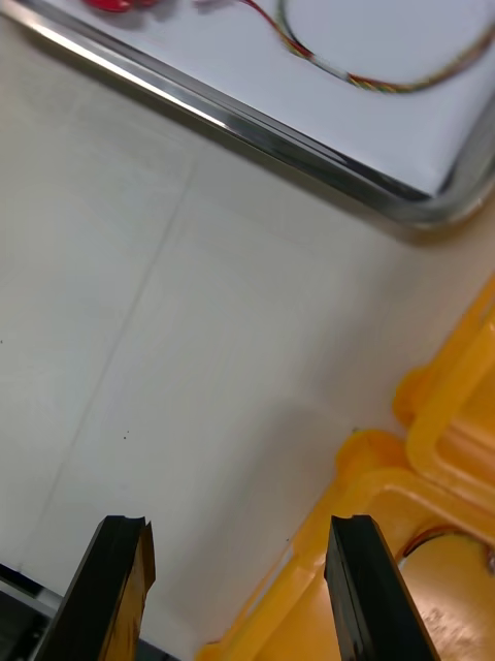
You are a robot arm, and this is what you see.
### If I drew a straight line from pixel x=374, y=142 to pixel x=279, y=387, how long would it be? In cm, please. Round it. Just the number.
18

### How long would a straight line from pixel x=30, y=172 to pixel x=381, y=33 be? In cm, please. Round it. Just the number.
25

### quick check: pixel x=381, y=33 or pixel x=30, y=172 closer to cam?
pixel x=381, y=33

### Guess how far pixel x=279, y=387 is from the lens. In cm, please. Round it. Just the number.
30

